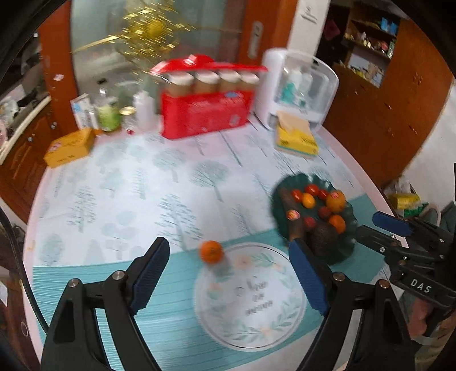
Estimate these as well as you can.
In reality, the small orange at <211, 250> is 3.8 centimetres wide.
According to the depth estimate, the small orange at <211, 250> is 27.1 centimetres from the camera.
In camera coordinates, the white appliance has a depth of 44.3 centimetres.
